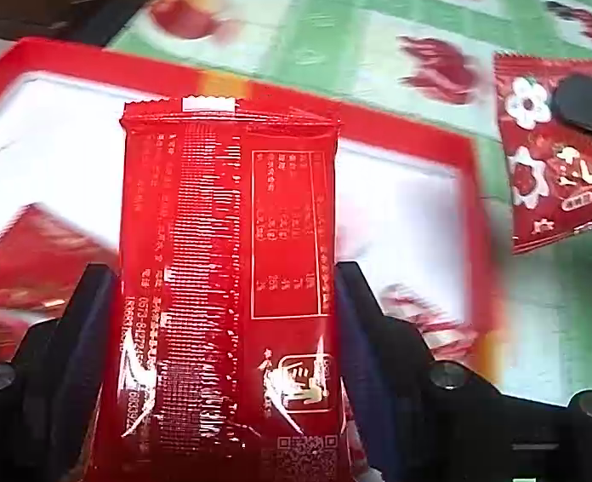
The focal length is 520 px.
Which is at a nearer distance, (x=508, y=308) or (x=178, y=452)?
(x=178, y=452)

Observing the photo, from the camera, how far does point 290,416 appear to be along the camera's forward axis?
0.345 feet

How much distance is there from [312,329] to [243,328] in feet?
0.048

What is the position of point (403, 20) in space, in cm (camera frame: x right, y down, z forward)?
(9.7, -18.4, 41.5)

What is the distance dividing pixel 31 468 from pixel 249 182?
3.15 inches

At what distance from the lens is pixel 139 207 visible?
118 mm

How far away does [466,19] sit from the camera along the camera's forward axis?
439 millimetres

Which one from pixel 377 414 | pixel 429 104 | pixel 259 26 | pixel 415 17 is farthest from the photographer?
pixel 415 17

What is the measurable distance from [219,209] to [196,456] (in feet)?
0.182

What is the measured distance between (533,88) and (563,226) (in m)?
0.050

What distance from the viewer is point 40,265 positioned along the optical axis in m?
0.185

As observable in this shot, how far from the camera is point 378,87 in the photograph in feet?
1.134

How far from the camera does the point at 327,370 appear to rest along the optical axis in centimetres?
11.0

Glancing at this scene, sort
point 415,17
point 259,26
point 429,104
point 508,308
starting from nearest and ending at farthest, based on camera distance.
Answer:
point 508,308 → point 429,104 → point 259,26 → point 415,17

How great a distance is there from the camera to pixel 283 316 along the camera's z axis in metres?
0.113

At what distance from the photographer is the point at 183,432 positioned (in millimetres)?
101

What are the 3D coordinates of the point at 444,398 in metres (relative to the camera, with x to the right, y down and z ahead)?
(0.023, 0.025, 0.077)

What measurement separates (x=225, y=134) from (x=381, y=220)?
142 mm

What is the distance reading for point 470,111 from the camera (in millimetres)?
347

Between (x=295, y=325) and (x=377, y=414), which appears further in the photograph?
(x=295, y=325)

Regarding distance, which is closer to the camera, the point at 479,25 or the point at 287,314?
the point at 287,314

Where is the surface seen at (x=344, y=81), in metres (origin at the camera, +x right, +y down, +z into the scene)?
(0.035, -0.107, 0.345)

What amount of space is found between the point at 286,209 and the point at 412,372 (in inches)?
2.10
